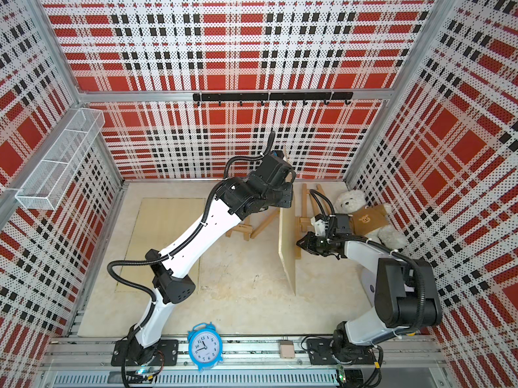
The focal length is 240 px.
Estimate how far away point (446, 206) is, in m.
0.726
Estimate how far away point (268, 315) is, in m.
0.834
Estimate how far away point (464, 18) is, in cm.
66.7
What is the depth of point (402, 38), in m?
0.785
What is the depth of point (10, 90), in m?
0.643
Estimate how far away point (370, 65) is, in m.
0.848
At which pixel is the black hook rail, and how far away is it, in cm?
(239, 96), 89.6 cm
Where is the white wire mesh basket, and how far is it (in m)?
(45, 189), 0.692 m
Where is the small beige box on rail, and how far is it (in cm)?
(286, 349), 74.0 cm
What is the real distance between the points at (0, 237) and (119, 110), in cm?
60.4
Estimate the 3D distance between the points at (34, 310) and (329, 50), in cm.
123.9
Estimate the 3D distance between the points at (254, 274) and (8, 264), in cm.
74.8
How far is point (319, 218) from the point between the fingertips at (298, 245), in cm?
13.9
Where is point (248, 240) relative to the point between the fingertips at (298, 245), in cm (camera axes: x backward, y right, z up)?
-6.7, -18.6, 0.9
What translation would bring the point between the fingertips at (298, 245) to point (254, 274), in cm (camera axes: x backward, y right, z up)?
2.3, -17.5, -10.7
